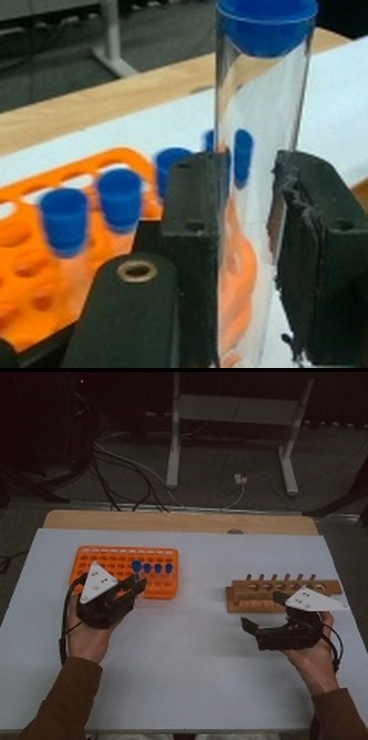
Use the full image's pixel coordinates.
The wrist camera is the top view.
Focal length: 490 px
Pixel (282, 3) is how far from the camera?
about 6.3 centimetres
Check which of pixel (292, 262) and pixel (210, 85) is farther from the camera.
pixel (210, 85)
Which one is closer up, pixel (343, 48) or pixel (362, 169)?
pixel (362, 169)
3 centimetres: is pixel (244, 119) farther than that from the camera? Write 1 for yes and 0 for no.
1
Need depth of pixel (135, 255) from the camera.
about 7.6 centimetres
